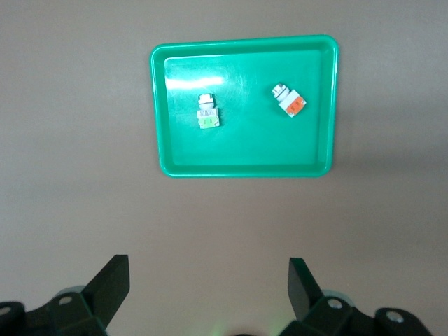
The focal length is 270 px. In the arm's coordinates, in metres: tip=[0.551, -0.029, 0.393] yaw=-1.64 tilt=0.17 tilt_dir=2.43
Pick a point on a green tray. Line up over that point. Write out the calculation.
Green tray: at (259, 141)
Where the gripper would land: (240, 158)
Gap right in the image ~ 0.037 m
Gap up in the image ~ 0.035 m
Image right, in the arm's axes = (cos(yaw), sin(yaw)) = (cos(-1.64), sin(-1.64)) = (-0.069, -0.998)
Image up, in the arm's axes = (-sin(yaw), cos(yaw)) = (0.998, -0.069)
Move = gap right * image right + gap up * image up = 0.037 * (-0.069, -0.998) + 0.035 * (0.998, -0.069) = (0.032, -0.039) m
New position = tip + move = (0.551, -0.029) + (0.032, -0.039) = (0.583, -0.068) m
Length of the move = sqrt(0.032**2 + (-0.039)**2) = 0.050 m
Already lined up (within 0.02 m)? 0.050 >= 0.02, so no
